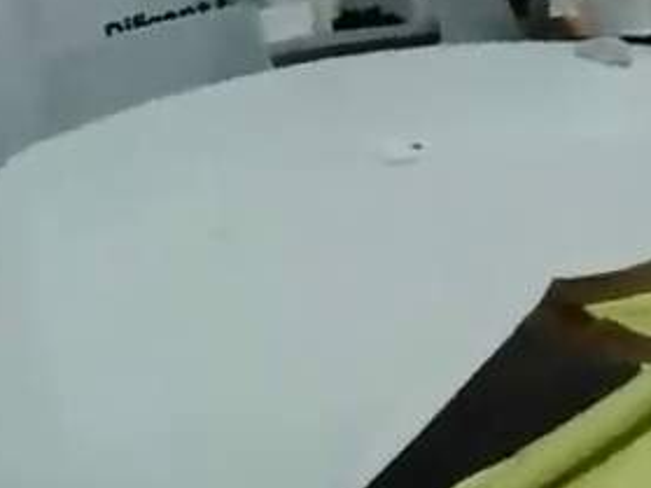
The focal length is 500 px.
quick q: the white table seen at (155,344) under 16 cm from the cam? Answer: Nope
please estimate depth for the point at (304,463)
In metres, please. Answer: Estimated at 0.152 m.
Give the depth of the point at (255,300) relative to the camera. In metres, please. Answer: It's about 0.234 m away.
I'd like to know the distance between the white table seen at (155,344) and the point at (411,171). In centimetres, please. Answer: Around 17.2 cm, point to point.
